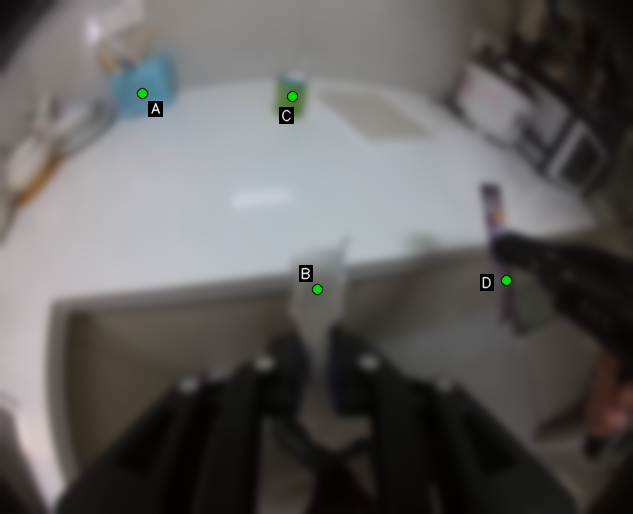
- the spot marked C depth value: 34.8 centimetres
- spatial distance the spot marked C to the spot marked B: 38.2 centimetres
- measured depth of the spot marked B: 9.5 centimetres
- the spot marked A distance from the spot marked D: 68.9 centimetres
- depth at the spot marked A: 35.0 centimetres
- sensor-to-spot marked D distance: 13.7 centimetres
